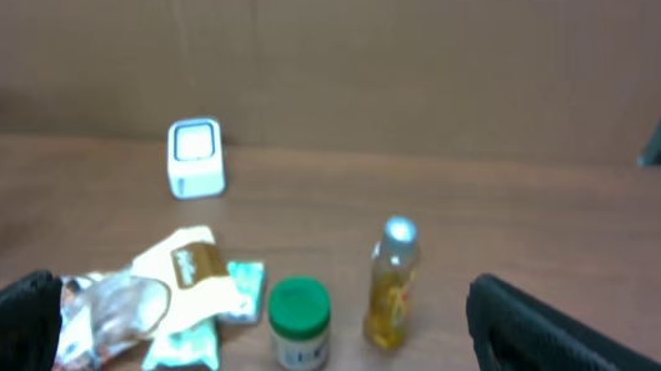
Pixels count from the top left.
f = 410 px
Moving the snack bag @ <181, 262> the least distance sideways to touch a side border, which border, left or right, would it touch?
(A) right (B) left

(B)

If a sheet slid horizontally across the camera's lens and covered the small oil bottle @ <397, 256> before the white barcode scanner, which side did it come in from, left or right?
(A) right (B) left

(A)

Imagine a barrier running down the left edge of the frame. Which would be nearer to it sideways, the white barcode scanner or the small oil bottle @ <397, 256>?
(A) the small oil bottle (B) the white barcode scanner

(B)

Measured horizontally, which side edge of the photo is a longer distance from the snack bag @ <181, 262>: left or right?
(A) left (B) right

(B)

Suppose the small oil bottle @ <397, 256> and the white barcode scanner were shifted, keeping their distances from the camera, so it looked straight through both. Which would be in front, the small oil bottle @ <397, 256> or the white barcode scanner?
(A) the white barcode scanner (B) the small oil bottle

(B)

